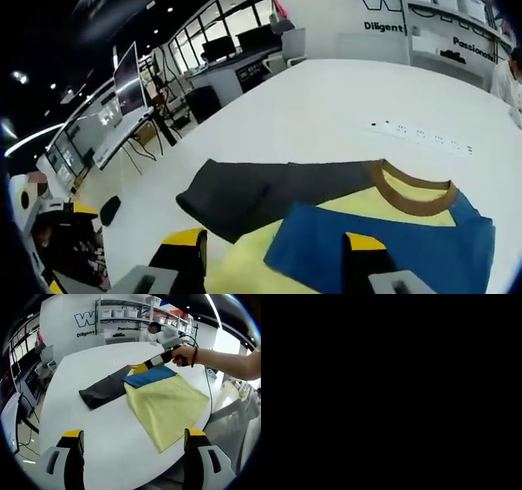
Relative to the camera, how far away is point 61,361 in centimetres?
61.9

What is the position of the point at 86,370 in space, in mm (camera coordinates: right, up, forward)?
(-272, 126, 450)

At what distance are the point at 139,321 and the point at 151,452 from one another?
3.347m

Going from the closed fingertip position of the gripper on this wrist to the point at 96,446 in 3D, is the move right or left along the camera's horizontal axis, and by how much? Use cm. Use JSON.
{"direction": "left", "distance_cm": 9.0}

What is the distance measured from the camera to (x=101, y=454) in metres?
0.163

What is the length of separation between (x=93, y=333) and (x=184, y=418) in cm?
276.0

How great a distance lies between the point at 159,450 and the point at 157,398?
0.594 feet

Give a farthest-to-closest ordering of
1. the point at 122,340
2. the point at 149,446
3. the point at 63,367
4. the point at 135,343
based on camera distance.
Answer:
the point at 122,340 → the point at 135,343 → the point at 63,367 → the point at 149,446

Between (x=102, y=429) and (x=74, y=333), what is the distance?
8.779 feet

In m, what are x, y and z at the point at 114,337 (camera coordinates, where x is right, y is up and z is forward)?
(-0.437, 1.343, 1.787)

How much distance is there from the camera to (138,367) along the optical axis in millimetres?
272

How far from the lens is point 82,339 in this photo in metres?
0.847

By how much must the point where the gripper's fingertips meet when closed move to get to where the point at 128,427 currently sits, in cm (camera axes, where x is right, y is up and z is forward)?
(-1.0, -4.9, 10.1)

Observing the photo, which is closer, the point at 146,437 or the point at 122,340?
the point at 146,437

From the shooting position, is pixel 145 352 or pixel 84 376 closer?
pixel 84 376

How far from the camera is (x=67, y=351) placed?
166.2 centimetres

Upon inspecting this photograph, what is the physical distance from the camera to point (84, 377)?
39.8cm

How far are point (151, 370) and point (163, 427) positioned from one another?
0.321 m

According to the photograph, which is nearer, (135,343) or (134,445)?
(134,445)

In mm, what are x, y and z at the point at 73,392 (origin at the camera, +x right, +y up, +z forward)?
(-260, 1, 318)

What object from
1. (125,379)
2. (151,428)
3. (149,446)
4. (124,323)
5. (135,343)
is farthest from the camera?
(124,323)

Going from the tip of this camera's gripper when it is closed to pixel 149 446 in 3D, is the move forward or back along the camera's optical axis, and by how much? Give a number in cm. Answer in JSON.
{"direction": "forward", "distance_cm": 6.3}

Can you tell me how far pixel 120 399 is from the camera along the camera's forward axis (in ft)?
0.990

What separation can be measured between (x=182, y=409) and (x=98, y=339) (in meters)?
1.244

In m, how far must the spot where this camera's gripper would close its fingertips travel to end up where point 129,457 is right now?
0.114

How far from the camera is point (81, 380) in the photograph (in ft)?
1.234

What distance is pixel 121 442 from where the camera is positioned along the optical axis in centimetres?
19.3
